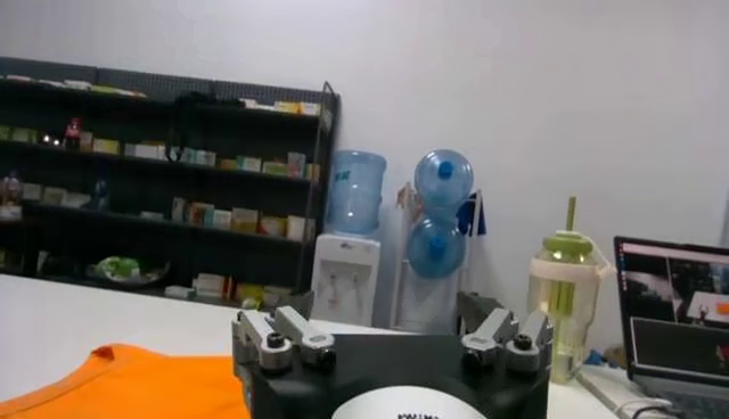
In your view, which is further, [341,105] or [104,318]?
[341,105]

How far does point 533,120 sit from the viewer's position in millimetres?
2004

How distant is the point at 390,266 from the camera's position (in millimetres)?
2040

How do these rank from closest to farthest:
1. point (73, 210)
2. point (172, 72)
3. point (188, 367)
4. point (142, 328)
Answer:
point (188, 367) < point (142, 328) < point (73, 210) < point (172, 72)

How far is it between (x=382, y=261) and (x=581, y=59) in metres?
1.501

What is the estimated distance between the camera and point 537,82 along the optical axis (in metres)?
1.997

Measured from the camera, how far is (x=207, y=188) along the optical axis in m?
2.154

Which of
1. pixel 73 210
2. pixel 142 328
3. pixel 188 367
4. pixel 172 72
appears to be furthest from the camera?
pixel 172 72

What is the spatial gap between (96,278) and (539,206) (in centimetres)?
237.5

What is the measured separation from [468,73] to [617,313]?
1500 mm

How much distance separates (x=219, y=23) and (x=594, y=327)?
265.4cm

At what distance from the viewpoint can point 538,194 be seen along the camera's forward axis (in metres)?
2.014

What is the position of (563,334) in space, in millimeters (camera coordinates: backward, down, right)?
(-589, 189, 306)

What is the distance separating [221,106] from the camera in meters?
1.860

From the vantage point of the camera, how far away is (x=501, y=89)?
2.012 metres

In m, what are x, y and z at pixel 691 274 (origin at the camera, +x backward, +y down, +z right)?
(-0.665, 0.109, 0.575)

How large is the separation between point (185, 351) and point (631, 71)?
2367 mm

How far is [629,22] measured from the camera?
6.401ft

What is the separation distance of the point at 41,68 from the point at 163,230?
121.4cm

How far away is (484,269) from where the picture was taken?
2034 mm

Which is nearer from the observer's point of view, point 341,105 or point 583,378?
point 583,378

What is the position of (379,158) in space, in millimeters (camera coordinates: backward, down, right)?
(-1806, -261, 54)
